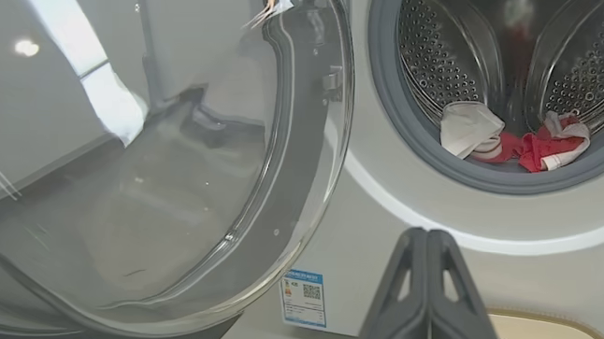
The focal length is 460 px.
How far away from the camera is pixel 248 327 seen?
2.018 feet

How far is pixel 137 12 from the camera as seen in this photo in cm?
24.3

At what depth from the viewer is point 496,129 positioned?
476 mm

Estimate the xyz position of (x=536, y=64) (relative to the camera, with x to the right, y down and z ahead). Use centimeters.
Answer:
(34.5, -15.7, 62.9)

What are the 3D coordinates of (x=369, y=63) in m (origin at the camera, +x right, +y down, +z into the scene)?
(0.062, -0.098, 0.425)

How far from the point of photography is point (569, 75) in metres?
0.603

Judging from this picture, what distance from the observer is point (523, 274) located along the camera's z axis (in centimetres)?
45.5

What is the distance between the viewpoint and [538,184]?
41.6 cm

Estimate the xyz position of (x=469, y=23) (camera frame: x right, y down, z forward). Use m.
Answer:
(0.241, -0.213, 0.633)

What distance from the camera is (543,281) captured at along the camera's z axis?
45.1 cm

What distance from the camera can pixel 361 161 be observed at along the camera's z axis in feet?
1.555

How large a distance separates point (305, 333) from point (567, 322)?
1.050ft

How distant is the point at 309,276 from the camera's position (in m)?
0.557
